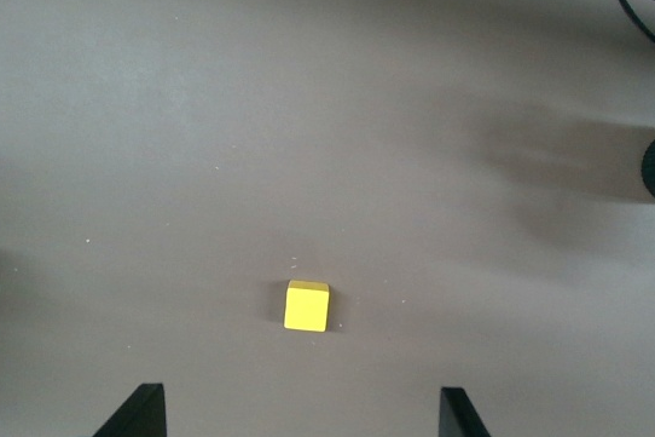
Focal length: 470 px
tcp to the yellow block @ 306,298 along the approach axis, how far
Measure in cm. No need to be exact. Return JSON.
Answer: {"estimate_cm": 38}
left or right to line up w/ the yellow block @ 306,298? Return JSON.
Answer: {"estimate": "left"}
